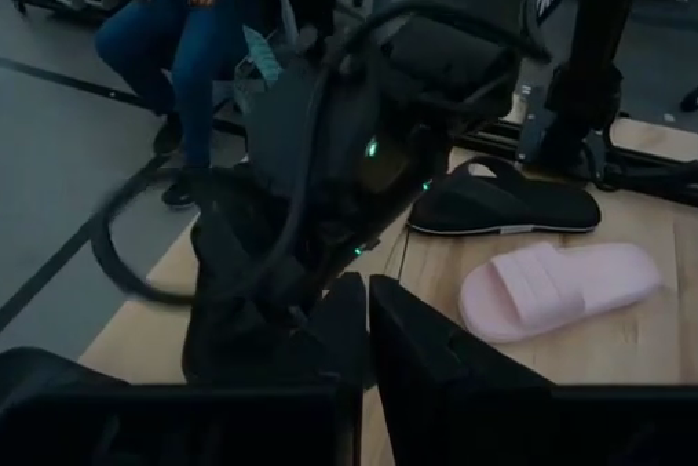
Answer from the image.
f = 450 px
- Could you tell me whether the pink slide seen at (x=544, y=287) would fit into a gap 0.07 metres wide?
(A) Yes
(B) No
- (B)
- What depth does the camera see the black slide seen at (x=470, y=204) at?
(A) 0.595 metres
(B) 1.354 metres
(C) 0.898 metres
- (A)
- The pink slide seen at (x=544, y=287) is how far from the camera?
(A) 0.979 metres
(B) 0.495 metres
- (B)
